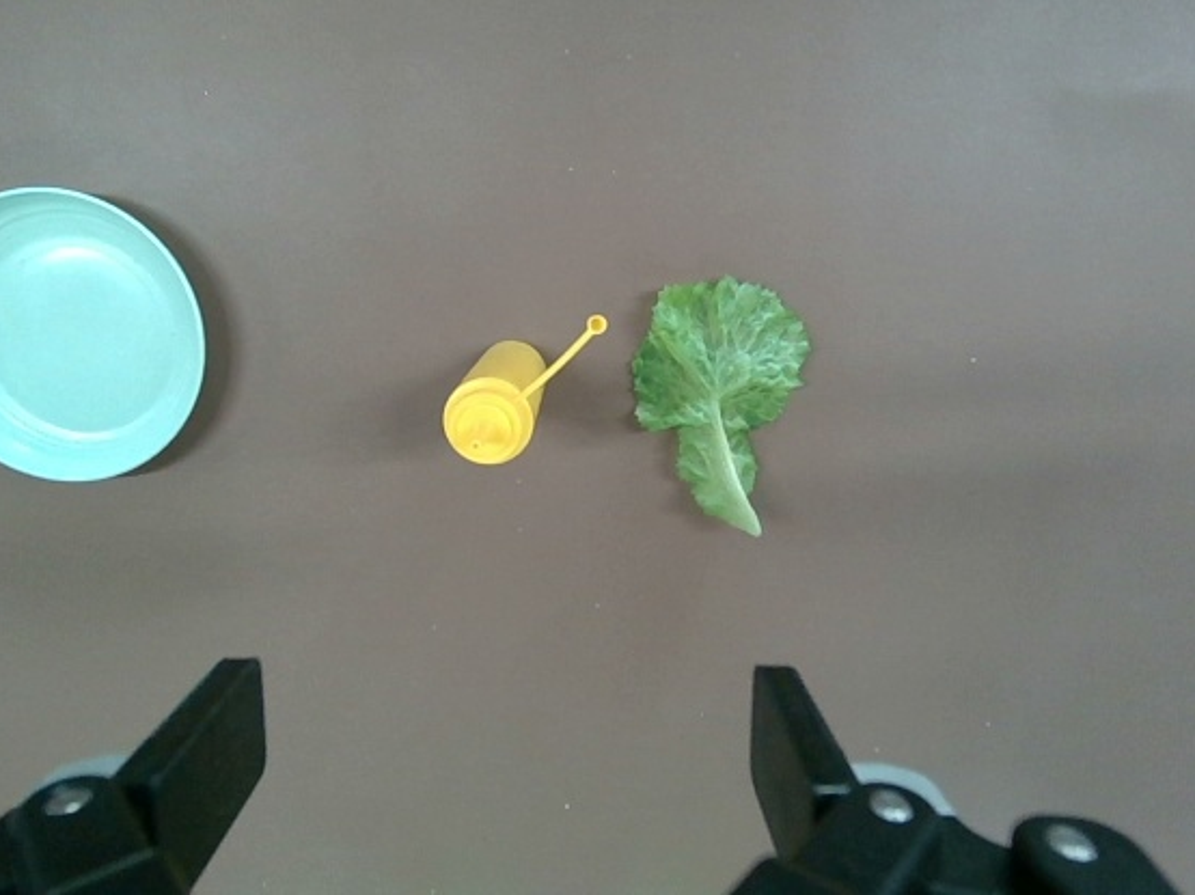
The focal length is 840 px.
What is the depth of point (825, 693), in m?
0.621
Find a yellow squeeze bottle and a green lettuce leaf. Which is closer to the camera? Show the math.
Yellow squeeze bottle: at (495, 404), depth ≈ 42.8 cm
Green lettuce leaf: at (721, 356), depth ≈ 55.5 cm
Compare the depths: 42.8 < 55.5
Answer: yellow squeeze bottle
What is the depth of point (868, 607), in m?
0.607
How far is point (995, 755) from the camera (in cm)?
62.8
